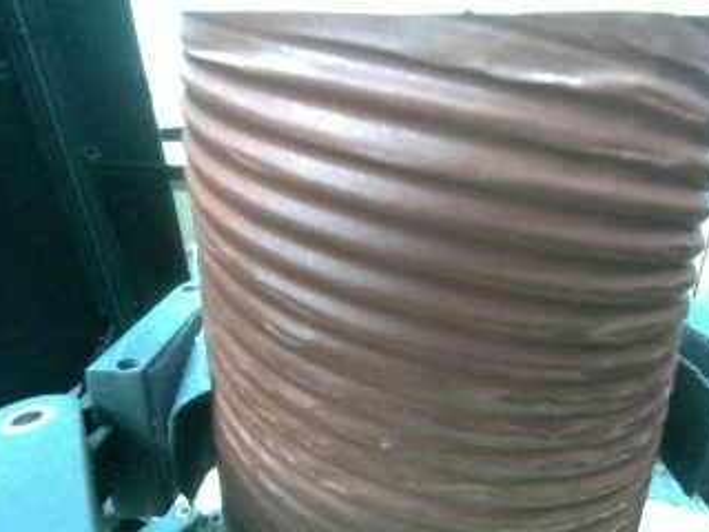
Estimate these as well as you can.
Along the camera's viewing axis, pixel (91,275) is 1.4 m out.
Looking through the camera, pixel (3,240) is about 1.2 m away.
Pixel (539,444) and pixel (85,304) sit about 1.6 m from each other.
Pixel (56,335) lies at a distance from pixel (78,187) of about 0.4 m.
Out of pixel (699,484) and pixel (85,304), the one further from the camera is pixel (85,304).
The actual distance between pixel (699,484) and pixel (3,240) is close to 1.4 m.
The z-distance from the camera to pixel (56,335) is 1.3 m.
